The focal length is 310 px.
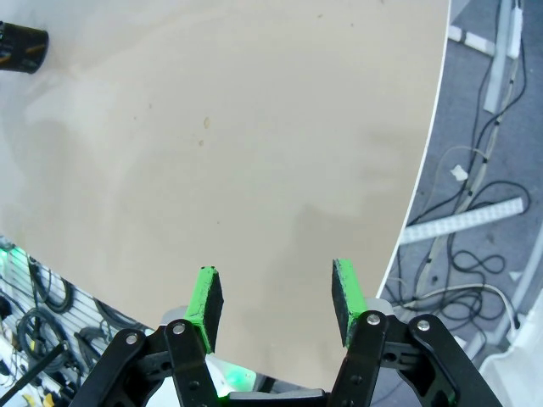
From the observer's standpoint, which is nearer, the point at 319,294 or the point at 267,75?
the point at 267,75

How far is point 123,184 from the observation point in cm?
35.8

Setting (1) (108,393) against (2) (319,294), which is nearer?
(1) (108,393)

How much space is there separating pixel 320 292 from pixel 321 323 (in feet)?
0.130

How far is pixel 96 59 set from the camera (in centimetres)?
33.7

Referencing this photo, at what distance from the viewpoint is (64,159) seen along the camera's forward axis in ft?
1.243

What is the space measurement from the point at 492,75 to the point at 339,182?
45.46 inches

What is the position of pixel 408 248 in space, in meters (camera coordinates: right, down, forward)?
(0.546, 0.158, 1.144)

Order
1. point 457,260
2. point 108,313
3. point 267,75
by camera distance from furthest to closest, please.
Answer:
point 457,260 > point 108,313 > point 267,75

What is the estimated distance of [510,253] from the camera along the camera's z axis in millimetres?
1030

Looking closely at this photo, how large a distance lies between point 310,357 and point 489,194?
1.097 m

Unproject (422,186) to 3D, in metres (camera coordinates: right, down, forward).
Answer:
(0.580, -0.087, 1.093)

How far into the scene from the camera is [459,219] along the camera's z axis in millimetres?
1072

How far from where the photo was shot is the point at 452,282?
1119 millimetres

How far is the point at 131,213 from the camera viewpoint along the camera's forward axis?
1.189 feet

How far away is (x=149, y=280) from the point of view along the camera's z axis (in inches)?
14.79

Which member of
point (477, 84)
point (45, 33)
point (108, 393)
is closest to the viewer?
point (108, 393)

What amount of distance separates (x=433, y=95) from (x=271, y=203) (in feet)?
0.650

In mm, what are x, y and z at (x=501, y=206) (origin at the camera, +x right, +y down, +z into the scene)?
(941, -12, 1014)

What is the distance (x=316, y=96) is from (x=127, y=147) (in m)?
0.233

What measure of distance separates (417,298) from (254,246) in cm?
110.3

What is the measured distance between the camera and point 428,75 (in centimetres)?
25.4

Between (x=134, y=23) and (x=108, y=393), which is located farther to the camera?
(x=134, y=23)
